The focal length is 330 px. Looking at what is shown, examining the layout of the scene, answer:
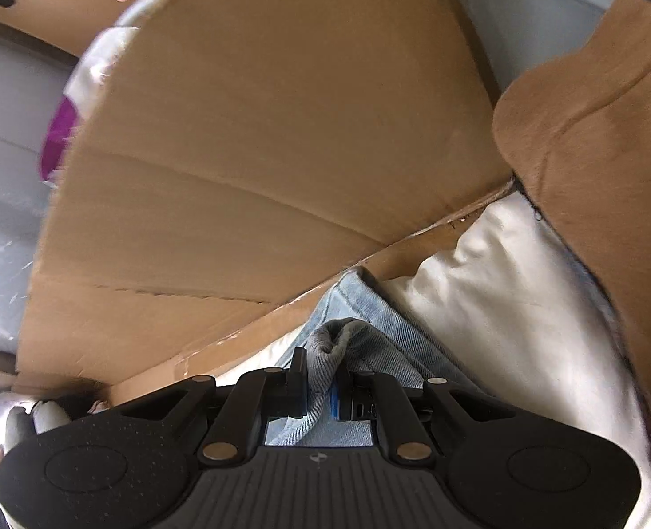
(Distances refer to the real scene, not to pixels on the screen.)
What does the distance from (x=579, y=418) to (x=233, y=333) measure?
273mm

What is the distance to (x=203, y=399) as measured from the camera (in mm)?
75

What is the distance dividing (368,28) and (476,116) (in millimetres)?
72

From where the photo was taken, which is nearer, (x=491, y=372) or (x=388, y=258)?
(x=491, y=372)

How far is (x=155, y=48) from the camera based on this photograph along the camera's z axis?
0.07m

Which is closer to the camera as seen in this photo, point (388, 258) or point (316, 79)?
point (316, 79)

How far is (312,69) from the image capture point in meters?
0.10

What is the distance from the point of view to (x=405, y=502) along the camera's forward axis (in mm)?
42

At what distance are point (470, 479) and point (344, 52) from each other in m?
0.12

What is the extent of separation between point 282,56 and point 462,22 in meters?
0.07

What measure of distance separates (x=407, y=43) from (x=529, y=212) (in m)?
0.11

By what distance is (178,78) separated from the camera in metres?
0.09

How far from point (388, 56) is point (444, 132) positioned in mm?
53

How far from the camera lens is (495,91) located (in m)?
0.12

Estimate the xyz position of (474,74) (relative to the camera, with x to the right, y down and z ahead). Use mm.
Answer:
(62, -80, 111)

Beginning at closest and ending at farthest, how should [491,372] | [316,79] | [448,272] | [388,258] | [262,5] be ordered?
[262,5] → [316,79] → [491,372] → [448,272] → [388,258]

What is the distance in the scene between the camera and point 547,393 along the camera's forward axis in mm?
120

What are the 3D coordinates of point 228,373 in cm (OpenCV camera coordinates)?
(-8.2, 9.3, 26.1)

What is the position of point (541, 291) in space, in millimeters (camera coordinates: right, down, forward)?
(106, 12, 137)

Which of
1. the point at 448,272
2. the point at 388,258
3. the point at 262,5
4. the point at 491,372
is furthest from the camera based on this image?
the point at 388,258

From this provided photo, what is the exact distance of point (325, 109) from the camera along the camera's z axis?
4.64 inches

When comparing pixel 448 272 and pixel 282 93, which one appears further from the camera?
pixel 448 272

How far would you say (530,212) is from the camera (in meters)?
0.15
